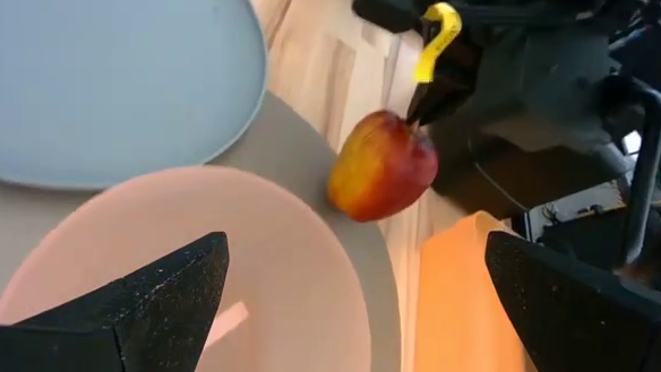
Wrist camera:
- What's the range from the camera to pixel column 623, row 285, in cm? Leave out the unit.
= 7.1
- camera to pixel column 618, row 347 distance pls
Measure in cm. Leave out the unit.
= 6.5
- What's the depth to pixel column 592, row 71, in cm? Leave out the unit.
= 17.1
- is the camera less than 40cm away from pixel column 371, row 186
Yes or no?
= Yes.
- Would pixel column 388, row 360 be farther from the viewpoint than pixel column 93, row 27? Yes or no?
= Yes.
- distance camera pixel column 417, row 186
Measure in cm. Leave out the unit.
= 26.3
